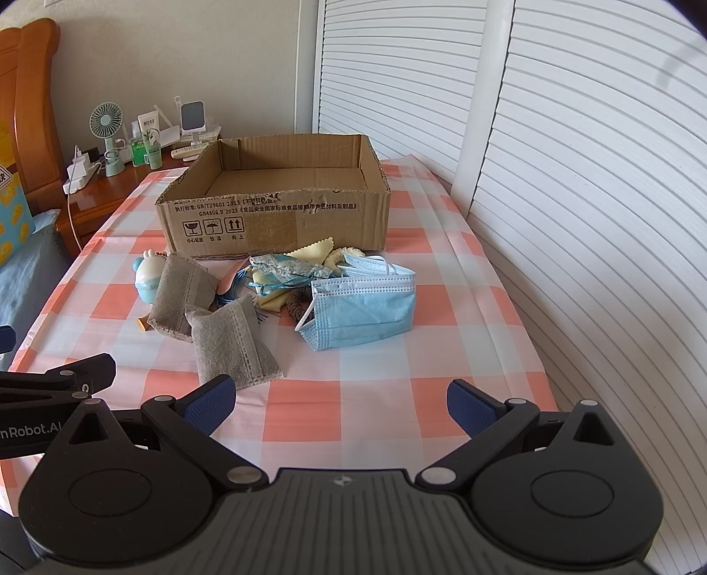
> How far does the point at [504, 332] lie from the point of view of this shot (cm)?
29.4
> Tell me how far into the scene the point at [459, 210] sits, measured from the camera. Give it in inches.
20.4
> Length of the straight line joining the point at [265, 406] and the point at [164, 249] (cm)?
26.1
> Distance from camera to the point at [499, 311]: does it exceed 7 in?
yes
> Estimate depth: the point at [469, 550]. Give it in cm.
3.7
